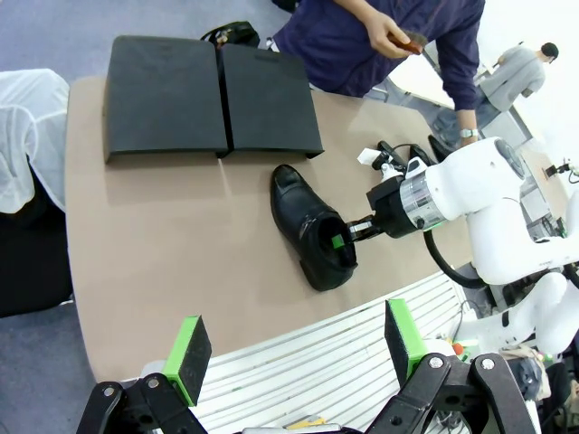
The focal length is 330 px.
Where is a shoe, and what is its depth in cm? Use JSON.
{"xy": [317, 231], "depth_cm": 56.7}
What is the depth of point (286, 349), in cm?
68.3
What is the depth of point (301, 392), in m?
0.654
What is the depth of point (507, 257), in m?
0.400
